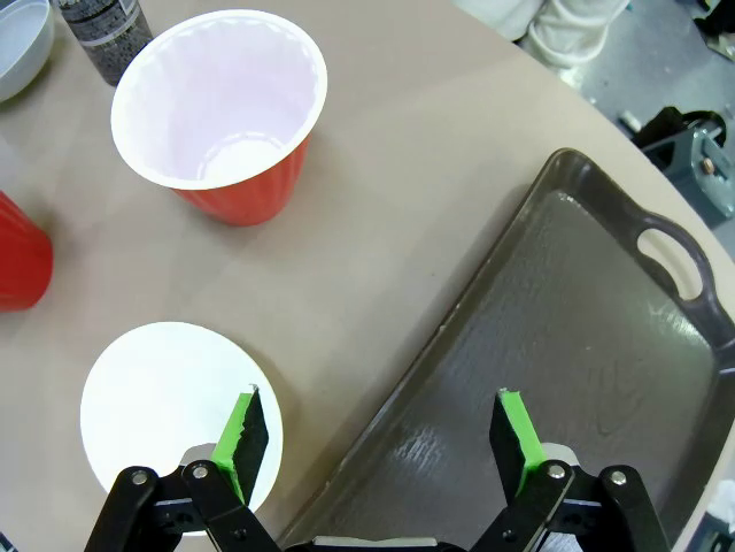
In this image, the depth of the red plastic cup seen at (x=219, y=104) is roughly 9 inches.
From the lens, the surface at (x=495, y=357) is about 10 inches away.
The vector from the red plastic cup seen at (x=219, y=104) to the surface at (x=573, y=261) has a length of 10 inches.
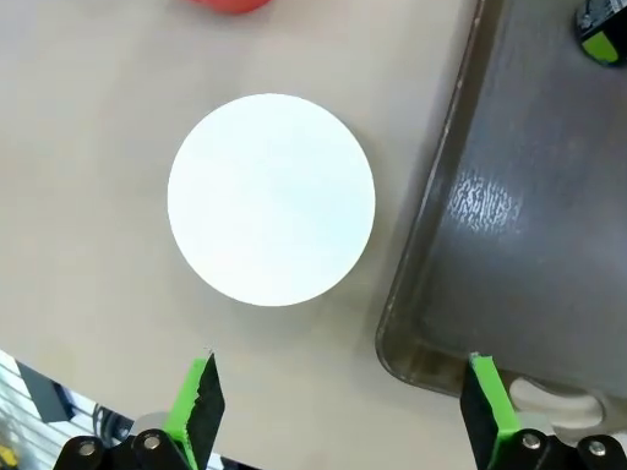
In this image, the depth of the loose bowl seen at (x=271, y=200) is roughly 9 inches.
From the lens, the surface at (x=394, y=403) is about 11 inches away.
The vector from the surface at (x=385, y=246) to the loose bowl seen at (x=271, y=200) has a length of 3 inches.
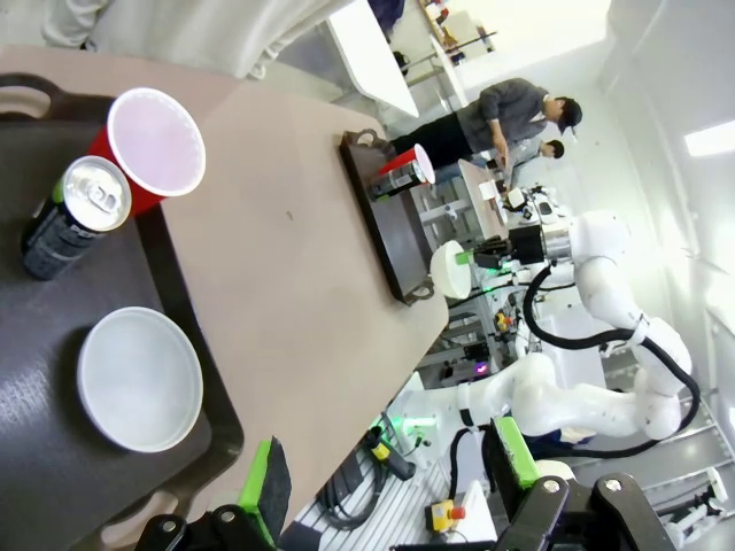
In this image, the depth of the surface at (x=180, y=64) is roughly 19 inches.
From the lens, the can seen at (x=71, y=218) is about 8 inches away.
The vector from the bowl seen at (x=140, y=377) to the can seen at (x=71, y=218) has a length of 7 inches.
